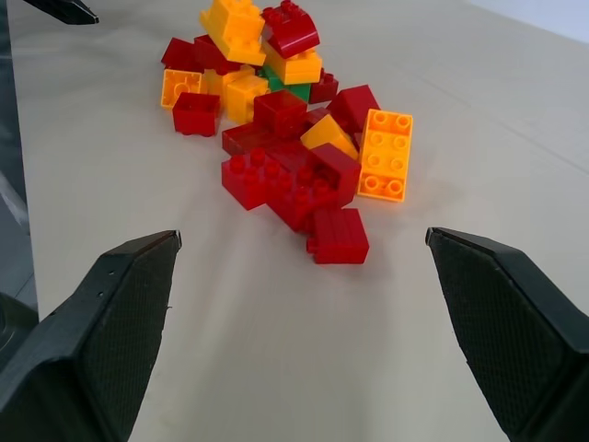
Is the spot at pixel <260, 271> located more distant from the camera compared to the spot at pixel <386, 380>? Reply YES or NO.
YES
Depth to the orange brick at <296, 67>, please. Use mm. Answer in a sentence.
I'd estimate 291 mm.
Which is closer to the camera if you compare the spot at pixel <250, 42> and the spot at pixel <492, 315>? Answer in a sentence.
The spot at pixel <492, 315> is nearer the lens.
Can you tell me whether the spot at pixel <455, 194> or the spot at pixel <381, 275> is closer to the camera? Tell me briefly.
Closer: the spot at pixel <381, 275>
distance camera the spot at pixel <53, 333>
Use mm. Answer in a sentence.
It's about 57 mm away.
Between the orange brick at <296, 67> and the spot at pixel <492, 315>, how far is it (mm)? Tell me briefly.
Best guess: 262 mm.
